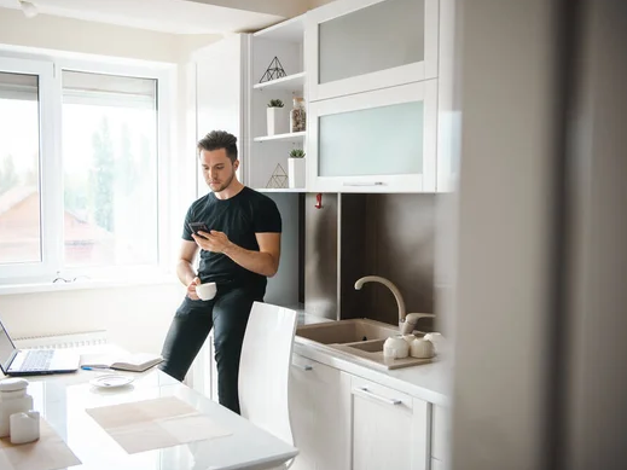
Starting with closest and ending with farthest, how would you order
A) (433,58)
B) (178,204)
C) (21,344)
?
1. (433,58)
2. (21,344)
3. (178,204)

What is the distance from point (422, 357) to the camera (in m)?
2.38

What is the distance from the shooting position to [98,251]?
162 inches

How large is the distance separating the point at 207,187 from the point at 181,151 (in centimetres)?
58

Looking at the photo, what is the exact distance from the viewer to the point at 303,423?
270cm

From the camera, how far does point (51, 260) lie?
391 centimetres

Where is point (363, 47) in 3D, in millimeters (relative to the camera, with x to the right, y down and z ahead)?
(202, -764, 2661)

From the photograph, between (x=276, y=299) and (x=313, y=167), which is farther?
(x=276, y=299)

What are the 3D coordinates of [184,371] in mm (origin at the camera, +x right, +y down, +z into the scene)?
(-601, 634, 3012)

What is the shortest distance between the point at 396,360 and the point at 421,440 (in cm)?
34

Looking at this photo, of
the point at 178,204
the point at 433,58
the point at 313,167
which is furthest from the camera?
the point at 178,204

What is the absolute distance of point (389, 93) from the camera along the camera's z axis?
8.27ft

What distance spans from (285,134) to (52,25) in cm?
160

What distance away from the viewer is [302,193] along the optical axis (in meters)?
3.62

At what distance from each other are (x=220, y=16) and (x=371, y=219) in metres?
1.25

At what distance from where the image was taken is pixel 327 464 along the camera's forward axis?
254 centimetres

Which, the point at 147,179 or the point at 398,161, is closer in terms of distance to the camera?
the point at 398,161

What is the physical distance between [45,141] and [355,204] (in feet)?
6.43

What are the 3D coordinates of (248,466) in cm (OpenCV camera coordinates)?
(-15, 53, 149)

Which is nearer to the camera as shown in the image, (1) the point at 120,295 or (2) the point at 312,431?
(2) the point at 312,431

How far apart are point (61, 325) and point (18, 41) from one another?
1617 millimetres

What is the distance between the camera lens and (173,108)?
422cm

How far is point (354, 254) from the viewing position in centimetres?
315
